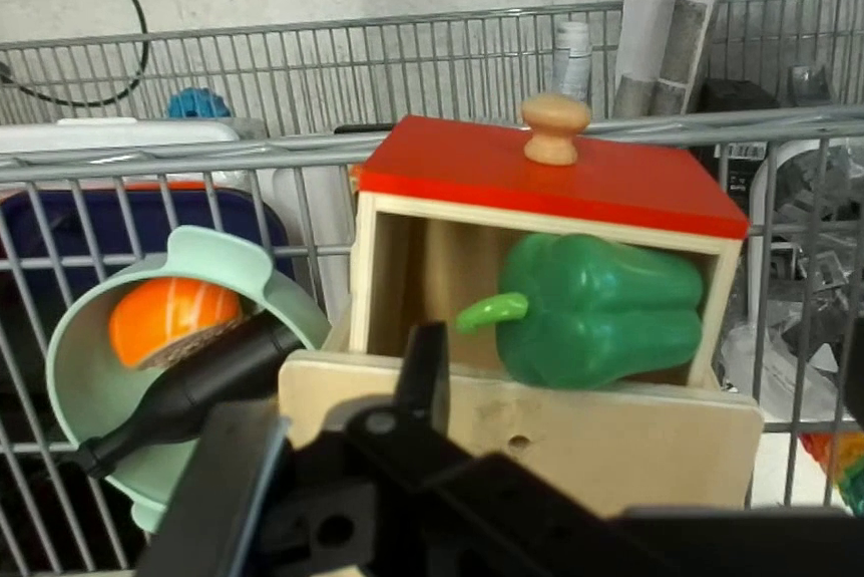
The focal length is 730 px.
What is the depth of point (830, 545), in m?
0.090
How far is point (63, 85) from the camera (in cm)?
97.8
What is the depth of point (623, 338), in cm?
19.5
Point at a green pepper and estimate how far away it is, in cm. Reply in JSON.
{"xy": [593, 306], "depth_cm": 19.3}
